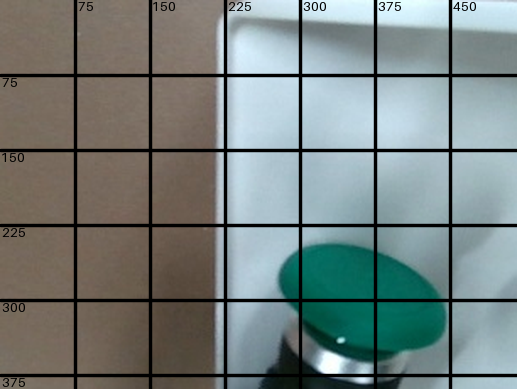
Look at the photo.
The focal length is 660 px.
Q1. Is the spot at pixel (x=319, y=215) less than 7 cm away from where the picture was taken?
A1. no

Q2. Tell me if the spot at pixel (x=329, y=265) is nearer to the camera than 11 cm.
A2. no

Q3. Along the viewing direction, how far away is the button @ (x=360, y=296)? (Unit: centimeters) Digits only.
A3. 14.7

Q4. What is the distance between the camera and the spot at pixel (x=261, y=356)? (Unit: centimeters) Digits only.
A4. 17.2

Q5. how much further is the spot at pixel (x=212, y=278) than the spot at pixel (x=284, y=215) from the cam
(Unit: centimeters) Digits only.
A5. 9.3

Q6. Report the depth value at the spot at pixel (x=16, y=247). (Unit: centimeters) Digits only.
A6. 25.7

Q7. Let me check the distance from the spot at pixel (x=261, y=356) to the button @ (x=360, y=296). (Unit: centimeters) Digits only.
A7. 3.9

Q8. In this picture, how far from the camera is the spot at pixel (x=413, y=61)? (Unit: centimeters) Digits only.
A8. 14.3

